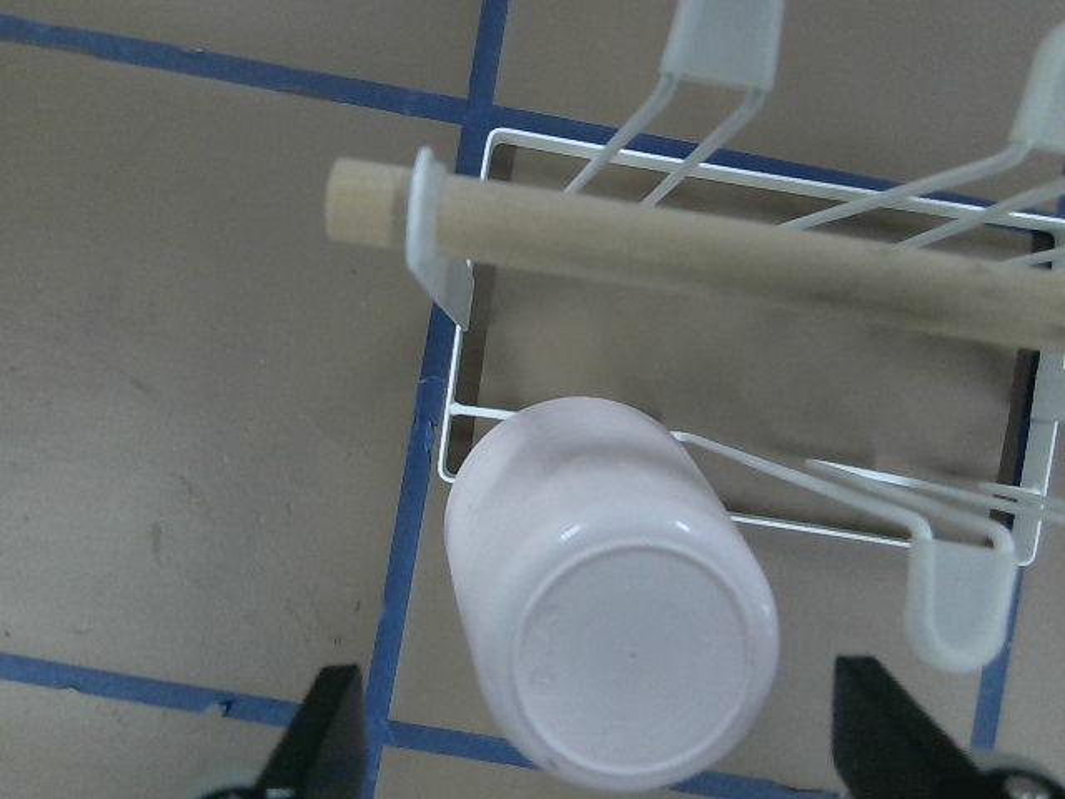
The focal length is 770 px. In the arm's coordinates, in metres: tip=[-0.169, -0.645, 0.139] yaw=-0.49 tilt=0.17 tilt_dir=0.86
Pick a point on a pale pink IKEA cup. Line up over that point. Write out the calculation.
Pale pink IKEA cup: pixel (611, 650)
Going straight down, the gripper lands at: (592, 678)
Offset right in the image ≈ 0.002 m
Offset up in the image ≈ 0.011 m
Image right, in the arm's axes = (cos(yaw), sin(yaw)) = (cos(-0.49), sin(-0.49)) = (0.882, -0.471)
Image up, in the arm's axes = (-sin(yaw), cos(yaw)) = (0.471, 0.882)
Move = offset right · image right + offset up · image up = 0.002 · (0.882, -0.471) + 0.011 · (0.471, 0.882) = (0.007, 0.009) m
Target = tip + move = (-0.169, -0.645) + (0.007, 0.009) = (-0.162, -0.636) m
Distance to move = √(0.007² + 0.009²) = 0.011 m
Lined up already (within 0.02 m)? 0.011 < 0.02, so yes
